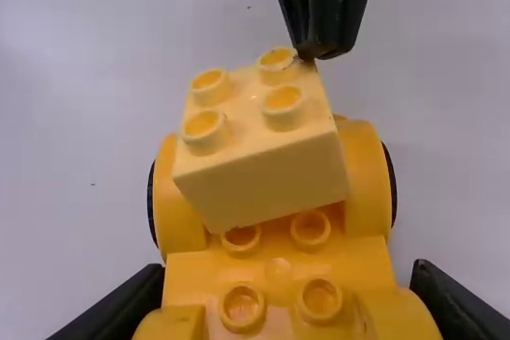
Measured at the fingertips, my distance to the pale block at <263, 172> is 3.6 cm.
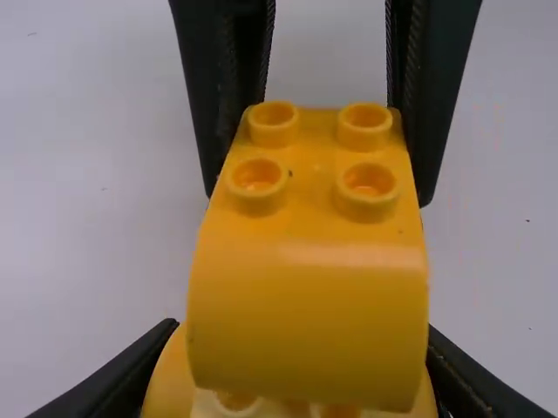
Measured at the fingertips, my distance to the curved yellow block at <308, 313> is 5.4 cm.
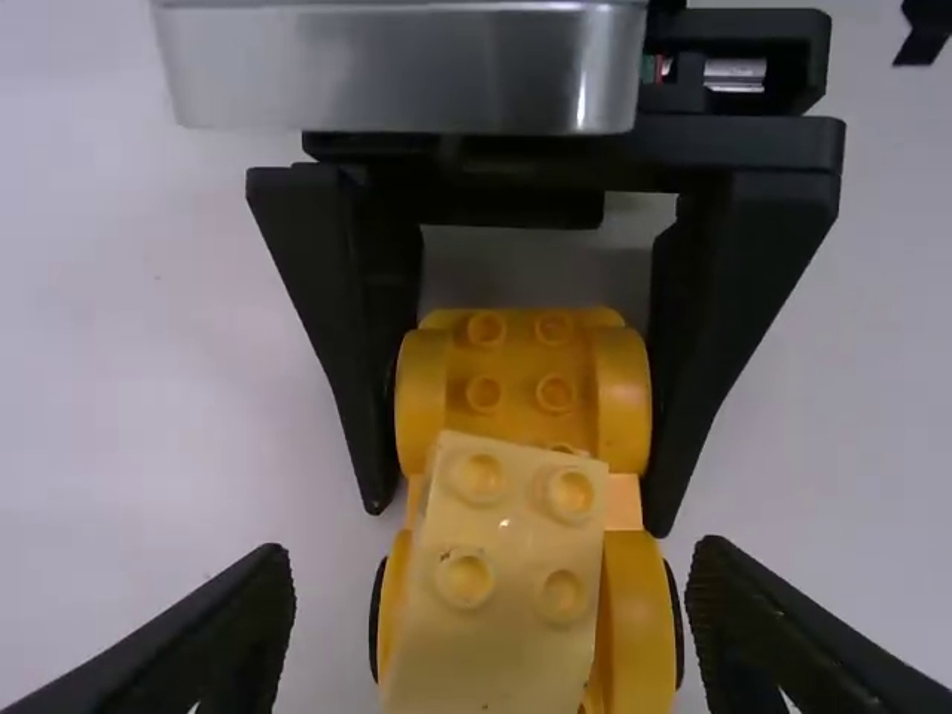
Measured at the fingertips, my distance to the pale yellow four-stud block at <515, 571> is 0.7 cm.
